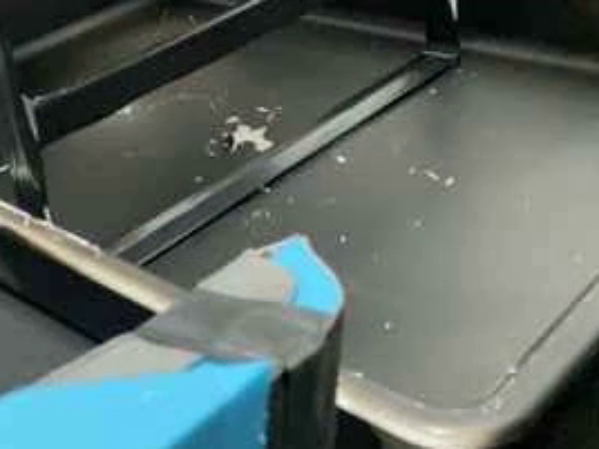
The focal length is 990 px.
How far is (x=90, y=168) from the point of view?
0.414m

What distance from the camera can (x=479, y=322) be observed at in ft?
1.024

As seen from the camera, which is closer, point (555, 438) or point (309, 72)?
point (555, 438)

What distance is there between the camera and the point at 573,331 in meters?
0.233

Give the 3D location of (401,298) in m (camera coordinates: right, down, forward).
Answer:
(0.031, 0.023, 0.325)

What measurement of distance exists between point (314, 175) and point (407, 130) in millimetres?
50

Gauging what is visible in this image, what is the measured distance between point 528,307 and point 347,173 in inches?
3.96

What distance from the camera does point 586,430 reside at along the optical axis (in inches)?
10.77

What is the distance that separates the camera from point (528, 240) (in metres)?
0.347

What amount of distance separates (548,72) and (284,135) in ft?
0.396

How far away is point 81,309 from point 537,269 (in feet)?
0.475

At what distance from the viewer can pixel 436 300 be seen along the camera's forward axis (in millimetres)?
323

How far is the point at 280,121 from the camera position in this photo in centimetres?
43.5

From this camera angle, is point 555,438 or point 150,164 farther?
point 150,164

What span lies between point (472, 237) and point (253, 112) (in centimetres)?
13.3

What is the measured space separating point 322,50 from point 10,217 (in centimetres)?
23.6

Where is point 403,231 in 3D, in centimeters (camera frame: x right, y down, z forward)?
(3.6, 0.2, 35.6)

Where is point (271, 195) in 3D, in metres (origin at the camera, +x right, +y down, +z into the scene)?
(-0.011, -0.011, 0.382)

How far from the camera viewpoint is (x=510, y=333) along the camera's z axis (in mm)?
308

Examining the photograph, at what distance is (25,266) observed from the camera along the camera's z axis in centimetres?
30.8
